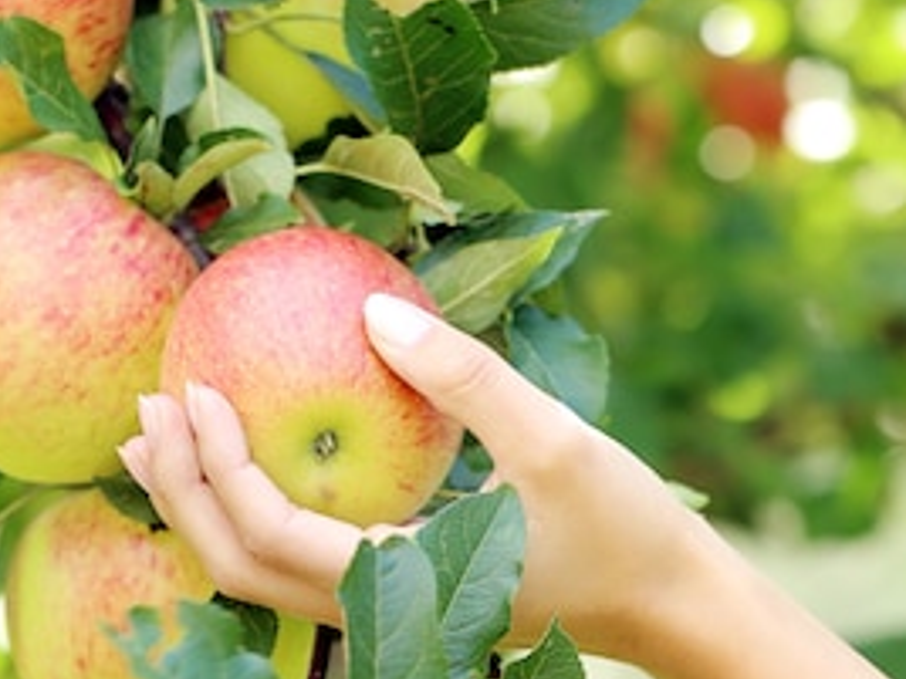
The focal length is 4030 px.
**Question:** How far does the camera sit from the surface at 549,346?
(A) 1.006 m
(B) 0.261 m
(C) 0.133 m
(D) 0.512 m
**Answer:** A

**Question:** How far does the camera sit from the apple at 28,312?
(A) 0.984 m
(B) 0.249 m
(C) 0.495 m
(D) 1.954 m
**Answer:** A

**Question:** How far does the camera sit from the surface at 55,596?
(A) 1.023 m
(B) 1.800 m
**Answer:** A

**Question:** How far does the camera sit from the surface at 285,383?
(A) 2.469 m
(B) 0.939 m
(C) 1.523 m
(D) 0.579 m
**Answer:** B

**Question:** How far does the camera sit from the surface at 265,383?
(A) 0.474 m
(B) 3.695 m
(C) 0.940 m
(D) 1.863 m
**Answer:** C

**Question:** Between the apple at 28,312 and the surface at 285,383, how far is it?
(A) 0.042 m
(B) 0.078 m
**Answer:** B

